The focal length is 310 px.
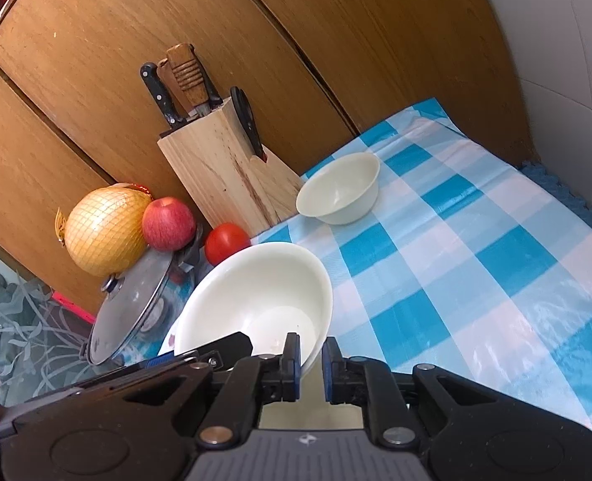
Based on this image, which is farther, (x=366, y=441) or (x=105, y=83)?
(x=105, y=83)

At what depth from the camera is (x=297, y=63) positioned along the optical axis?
1.412 ft

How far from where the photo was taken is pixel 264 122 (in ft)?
1.57

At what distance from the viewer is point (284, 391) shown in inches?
3.51

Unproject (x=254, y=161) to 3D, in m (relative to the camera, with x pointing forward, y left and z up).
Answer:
(0.422, 0.058, 0.111)

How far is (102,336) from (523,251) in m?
0.55

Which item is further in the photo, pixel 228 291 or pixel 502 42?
pixel 502 42

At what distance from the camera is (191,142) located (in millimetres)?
395

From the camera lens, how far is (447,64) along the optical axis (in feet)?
1.44

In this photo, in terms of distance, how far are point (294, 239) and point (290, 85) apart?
24.5 cm

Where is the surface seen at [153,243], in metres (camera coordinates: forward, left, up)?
(0.423, 0.209, -0.001)

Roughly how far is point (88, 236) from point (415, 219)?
1.464ft

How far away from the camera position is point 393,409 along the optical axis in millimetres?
62

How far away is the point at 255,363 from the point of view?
9.6 cm

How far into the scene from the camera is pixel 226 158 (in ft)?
1.35

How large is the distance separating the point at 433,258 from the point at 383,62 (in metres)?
0.35

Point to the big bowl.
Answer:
(259, 297)

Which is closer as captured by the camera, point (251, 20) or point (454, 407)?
point (454, 407)
